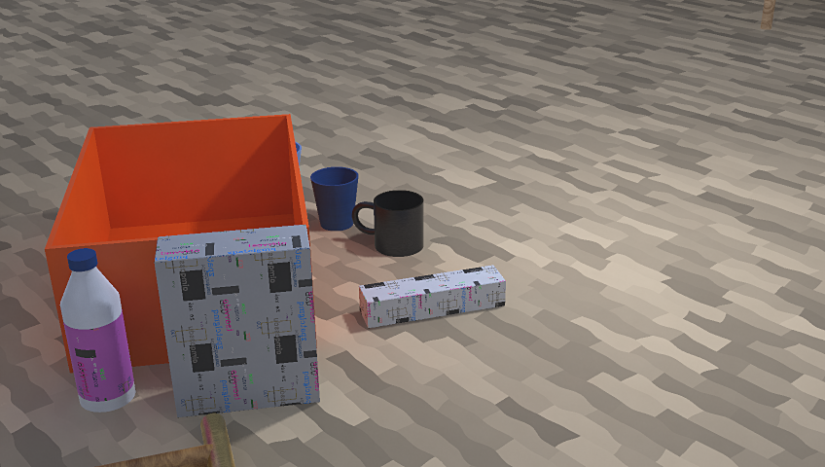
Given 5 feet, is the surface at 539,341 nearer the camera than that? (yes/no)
yes
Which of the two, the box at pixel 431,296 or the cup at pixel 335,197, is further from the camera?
the cup
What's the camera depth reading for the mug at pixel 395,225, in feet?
4.6 feet
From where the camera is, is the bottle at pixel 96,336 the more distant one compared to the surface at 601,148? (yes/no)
no
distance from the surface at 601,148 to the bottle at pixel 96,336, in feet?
3.5 feet
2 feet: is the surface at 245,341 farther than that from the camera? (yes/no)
yes
